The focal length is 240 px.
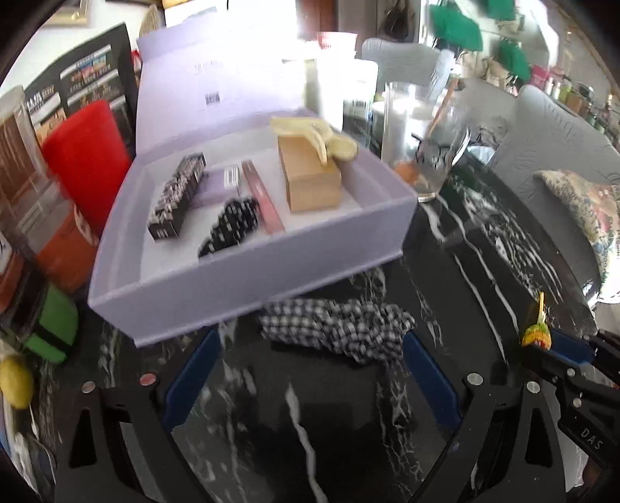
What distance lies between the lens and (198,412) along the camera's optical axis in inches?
4.48

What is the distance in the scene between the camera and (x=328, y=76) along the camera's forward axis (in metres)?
0.263

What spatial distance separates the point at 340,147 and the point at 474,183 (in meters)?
0.212

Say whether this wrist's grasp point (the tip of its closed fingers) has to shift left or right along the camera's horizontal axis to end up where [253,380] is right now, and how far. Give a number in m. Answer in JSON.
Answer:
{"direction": "left", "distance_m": 0.033}

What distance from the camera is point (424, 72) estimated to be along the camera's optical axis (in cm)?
40.6

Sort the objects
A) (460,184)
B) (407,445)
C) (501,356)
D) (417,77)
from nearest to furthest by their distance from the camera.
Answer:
(407,445) → (501,356) → (460,184) → (417,77)

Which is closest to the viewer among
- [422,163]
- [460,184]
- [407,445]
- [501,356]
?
[407,445]

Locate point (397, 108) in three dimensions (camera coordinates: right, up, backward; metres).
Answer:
(0.076, 0.132, -0.163)

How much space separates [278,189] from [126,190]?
0.528 ft

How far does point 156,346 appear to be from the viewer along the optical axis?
0.139 m

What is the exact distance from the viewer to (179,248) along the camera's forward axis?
0.190 m

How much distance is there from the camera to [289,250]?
0.426 ft

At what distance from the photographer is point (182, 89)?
9.07 inches

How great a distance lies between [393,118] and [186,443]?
0.965 ft

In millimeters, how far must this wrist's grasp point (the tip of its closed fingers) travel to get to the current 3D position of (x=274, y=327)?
19

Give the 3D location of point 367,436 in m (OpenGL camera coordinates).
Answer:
(0.033, -0.100, -0.106)

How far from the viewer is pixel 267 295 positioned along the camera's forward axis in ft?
0.508

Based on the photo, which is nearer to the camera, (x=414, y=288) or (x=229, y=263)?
(x=229, y=263)

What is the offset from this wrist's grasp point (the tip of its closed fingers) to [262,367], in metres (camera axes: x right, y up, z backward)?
(-0.028, -0.030, -0.004)

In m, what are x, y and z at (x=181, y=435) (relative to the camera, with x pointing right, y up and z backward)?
(-0.080, -0.108, -0.103)

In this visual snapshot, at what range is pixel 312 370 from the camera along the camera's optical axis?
133 mm

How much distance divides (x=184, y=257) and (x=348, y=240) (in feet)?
0.450

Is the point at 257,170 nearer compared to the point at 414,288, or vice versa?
the point at 414,288

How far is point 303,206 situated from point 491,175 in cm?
31.8

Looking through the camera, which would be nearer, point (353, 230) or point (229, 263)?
point (229, 263)

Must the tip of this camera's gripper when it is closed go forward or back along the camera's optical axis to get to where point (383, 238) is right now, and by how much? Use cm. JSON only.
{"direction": "forward", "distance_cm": 2.8}

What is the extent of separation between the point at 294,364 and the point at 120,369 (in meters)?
0.137
